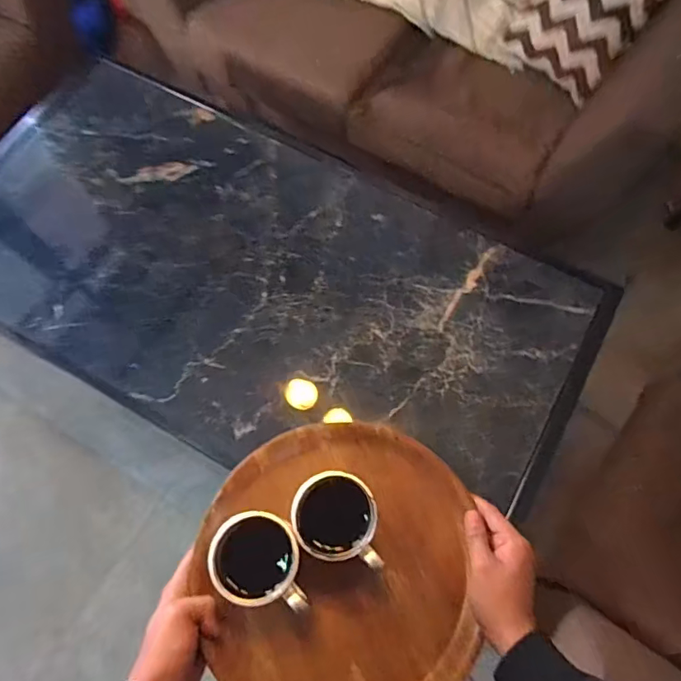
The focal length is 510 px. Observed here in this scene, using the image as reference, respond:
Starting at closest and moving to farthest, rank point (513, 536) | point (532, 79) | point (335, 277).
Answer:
point (513, 536), point (335, 277), point (532, 79)

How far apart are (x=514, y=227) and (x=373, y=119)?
0.463 m

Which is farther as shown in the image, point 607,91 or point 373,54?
point 373,54

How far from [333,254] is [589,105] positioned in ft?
2.553

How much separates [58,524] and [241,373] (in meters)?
0.911

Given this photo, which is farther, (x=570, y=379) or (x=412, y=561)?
(x=570, y=379)

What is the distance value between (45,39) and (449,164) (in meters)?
1.151

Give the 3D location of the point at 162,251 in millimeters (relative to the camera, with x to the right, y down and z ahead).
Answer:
(-355, -175, 1032)

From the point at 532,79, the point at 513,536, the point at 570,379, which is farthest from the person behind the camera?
the point at 532,79

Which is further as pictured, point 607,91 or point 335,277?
point 607,91

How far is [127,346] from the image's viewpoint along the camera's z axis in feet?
3.143

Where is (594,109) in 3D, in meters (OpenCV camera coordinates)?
(0.617, -0.556, 1.250)

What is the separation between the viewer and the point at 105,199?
106.7 cm

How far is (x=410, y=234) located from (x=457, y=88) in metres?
0.657

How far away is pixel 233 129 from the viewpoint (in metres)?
1.130

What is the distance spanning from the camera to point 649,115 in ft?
4.051

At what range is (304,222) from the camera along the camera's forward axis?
103.8 centimetres

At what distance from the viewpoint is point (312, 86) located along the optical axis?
1.471m

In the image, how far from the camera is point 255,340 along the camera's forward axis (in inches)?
36.43

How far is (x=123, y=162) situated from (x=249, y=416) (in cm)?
63.4

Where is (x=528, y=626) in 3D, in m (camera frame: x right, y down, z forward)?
(0.169, 0.260, 0.442)

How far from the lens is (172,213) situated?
1.057 meters

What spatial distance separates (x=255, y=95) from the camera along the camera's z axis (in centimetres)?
151.0
